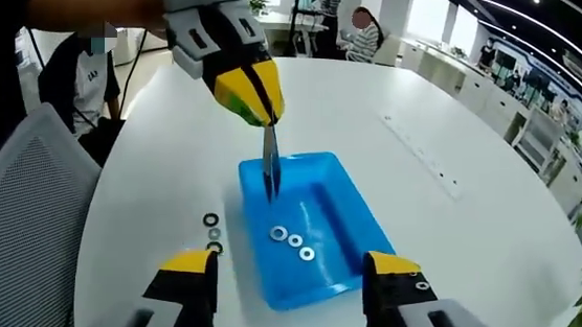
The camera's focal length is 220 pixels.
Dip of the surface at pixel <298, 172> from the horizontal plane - 81 degrees
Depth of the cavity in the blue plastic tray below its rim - 2.0 in
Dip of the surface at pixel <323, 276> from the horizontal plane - 1 degree
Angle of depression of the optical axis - 42 degrees
